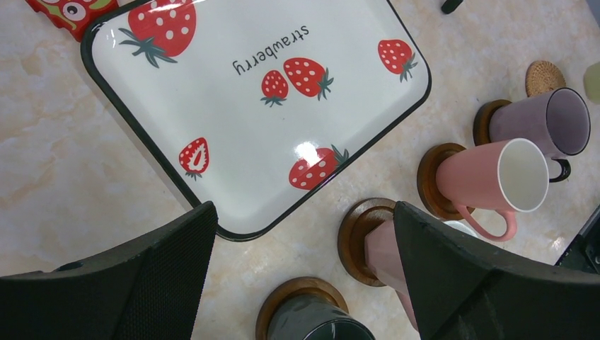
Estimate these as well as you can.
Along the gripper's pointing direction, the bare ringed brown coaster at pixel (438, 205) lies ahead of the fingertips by 151 mm.
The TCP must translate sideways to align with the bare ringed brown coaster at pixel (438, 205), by 181 mm to the right.
